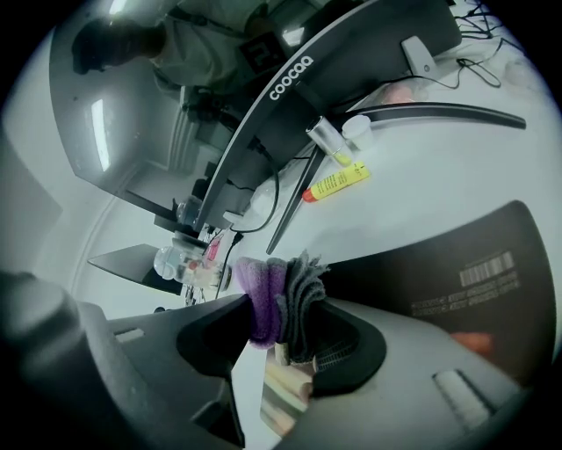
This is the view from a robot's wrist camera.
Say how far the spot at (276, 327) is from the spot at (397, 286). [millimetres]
84 mm
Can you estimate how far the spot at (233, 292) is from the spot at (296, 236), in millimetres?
206 mm
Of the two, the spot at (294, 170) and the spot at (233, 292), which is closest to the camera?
the spot at (294, 170)
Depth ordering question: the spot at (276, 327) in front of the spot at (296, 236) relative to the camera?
yes
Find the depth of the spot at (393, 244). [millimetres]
77 mm
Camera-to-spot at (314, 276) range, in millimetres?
91 mm
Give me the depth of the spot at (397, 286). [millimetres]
65 mm
